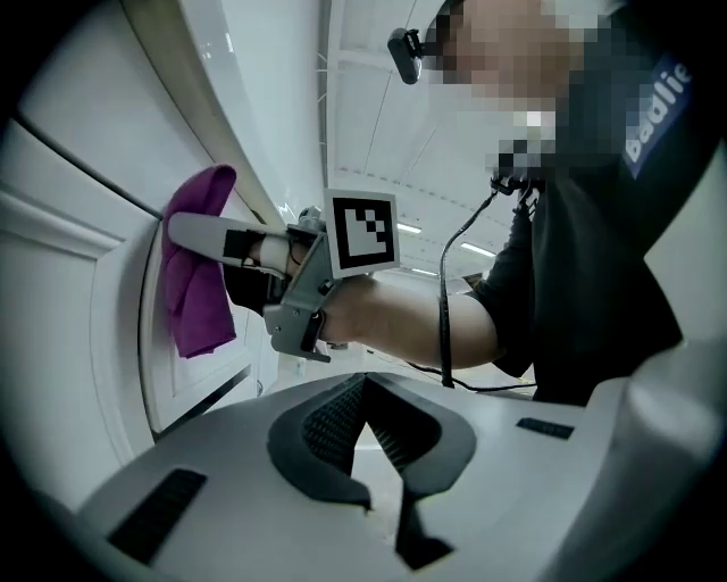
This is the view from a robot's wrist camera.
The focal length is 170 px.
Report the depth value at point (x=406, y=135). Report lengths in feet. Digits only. 6.2
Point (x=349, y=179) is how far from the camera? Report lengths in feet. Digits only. 9.1
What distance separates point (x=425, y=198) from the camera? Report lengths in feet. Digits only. 9.9
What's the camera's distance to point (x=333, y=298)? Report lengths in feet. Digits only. 0.5
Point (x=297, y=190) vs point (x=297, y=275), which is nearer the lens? point (x=297, y=275)
